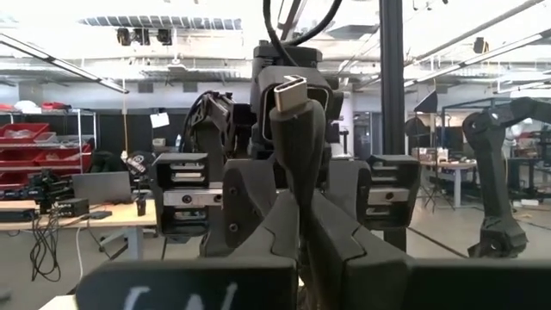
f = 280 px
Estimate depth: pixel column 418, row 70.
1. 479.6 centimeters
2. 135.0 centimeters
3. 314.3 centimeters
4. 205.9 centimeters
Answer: 1
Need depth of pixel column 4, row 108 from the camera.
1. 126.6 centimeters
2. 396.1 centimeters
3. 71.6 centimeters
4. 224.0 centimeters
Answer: 2
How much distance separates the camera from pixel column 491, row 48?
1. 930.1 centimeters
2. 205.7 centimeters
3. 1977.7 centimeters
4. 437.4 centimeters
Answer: 4
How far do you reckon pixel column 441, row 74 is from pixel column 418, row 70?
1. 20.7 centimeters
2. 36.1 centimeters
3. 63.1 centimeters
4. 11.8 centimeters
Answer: 2
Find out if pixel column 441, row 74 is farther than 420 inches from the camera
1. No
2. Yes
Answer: 1
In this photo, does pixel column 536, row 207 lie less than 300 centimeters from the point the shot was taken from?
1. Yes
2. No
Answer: 2
